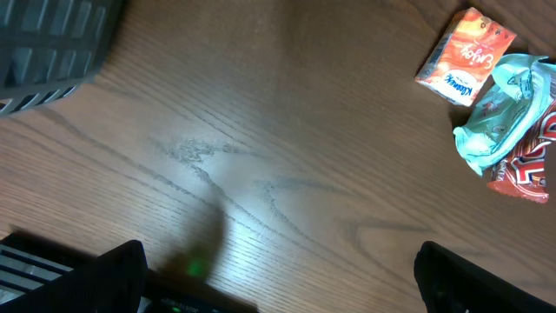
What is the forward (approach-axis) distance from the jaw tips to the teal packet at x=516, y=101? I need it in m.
0.193

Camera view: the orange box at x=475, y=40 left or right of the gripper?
right

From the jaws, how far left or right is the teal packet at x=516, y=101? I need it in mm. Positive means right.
+227

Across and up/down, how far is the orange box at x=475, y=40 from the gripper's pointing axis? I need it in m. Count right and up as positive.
[+0.177, +0.055]

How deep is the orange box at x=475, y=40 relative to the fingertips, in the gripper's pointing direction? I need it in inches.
7.9

